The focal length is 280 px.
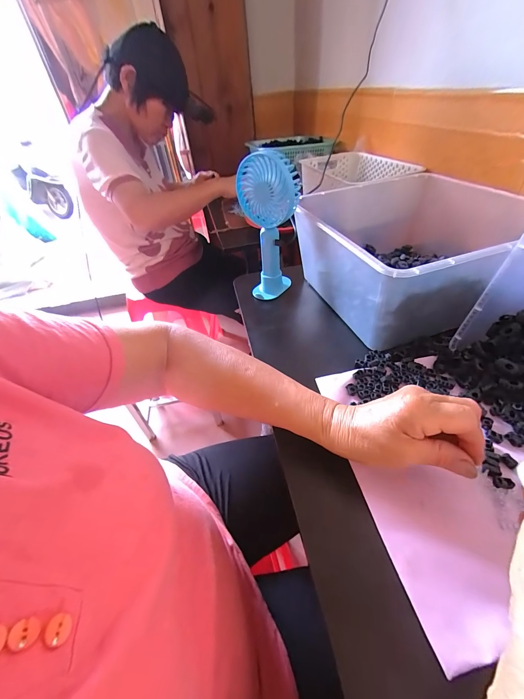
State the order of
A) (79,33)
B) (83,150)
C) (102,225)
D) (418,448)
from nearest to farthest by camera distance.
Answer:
1. (418,448)
2. (83,150)
3. (102,225)
4. (79,33)

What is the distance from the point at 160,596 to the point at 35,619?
6.9cm

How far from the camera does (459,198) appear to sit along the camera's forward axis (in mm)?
512

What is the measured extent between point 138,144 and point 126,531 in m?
1.060

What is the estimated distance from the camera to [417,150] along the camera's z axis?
0.797 metres

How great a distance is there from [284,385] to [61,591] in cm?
21.8

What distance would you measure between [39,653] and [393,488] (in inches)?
10.45

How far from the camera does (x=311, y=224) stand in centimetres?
42.4

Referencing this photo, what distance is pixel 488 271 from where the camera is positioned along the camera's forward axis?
0.333m

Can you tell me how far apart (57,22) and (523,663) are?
183.0cm

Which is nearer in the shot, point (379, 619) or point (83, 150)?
point (379, 619)

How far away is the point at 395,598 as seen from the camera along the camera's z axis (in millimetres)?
217

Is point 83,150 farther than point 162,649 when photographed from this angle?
Yes

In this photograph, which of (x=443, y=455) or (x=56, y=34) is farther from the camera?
(x=56, y=34)

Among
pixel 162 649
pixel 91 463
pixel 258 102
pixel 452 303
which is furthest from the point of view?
pixel 258 102

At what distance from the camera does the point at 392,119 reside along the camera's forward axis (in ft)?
2.514

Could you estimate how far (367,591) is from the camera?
223mm

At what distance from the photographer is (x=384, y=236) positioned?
0.681 metres

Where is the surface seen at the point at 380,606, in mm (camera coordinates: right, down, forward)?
(90, 196, 216)

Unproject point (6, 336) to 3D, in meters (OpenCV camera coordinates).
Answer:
(-0.178, -0.009, 0.197)

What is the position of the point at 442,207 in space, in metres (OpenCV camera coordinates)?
(0.349, -0.274, 0.548)

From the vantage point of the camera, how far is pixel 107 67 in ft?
2.379

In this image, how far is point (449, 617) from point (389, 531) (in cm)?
5.9
